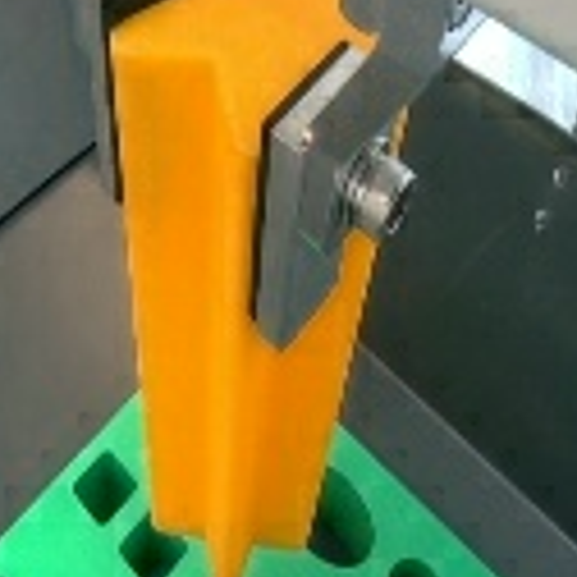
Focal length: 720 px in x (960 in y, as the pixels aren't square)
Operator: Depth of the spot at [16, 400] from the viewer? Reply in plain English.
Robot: The camera is 451 millimeters from the spot at [16, 400].
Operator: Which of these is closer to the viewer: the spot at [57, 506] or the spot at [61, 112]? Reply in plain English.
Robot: I'd say the spot at [57, 506].
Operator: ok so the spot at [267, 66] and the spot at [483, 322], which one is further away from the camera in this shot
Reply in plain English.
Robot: My answer is the spot at [483, 322].
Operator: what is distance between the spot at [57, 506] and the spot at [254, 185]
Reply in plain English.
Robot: Straight line: 283 millimeters.
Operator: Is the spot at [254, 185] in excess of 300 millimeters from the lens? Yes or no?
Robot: no
